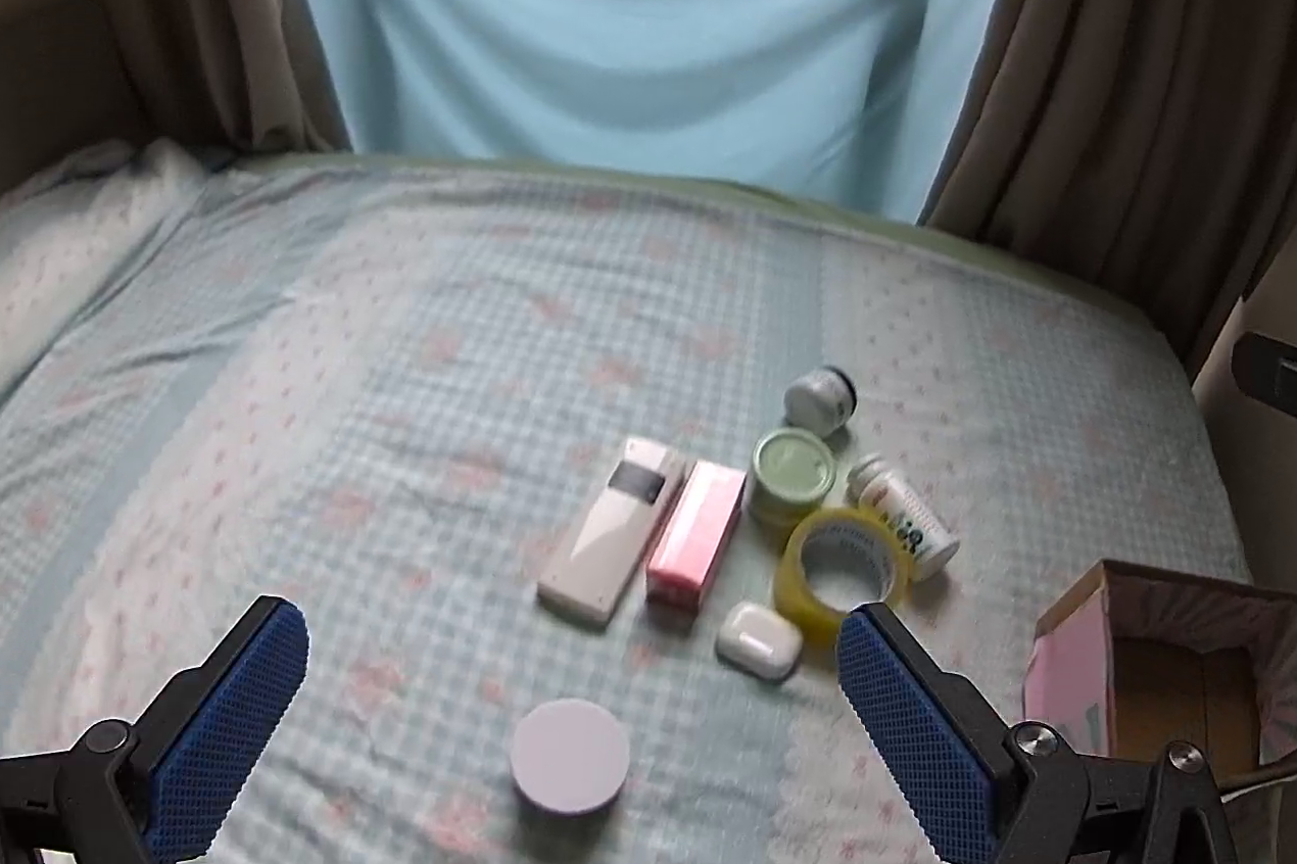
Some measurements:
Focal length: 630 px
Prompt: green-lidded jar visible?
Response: Yes.

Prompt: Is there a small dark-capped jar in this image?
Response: Yes.

